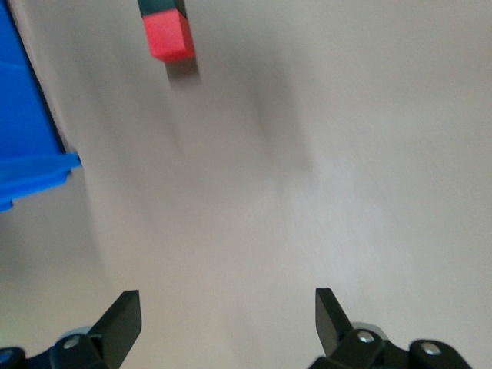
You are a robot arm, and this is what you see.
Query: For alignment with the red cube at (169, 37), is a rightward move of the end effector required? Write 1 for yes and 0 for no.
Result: 0
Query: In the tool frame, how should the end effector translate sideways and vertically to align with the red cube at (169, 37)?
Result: 6cm to the left and 18cm up
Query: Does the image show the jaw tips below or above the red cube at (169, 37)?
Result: below
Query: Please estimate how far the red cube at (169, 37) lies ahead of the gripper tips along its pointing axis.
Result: approximately 13cm
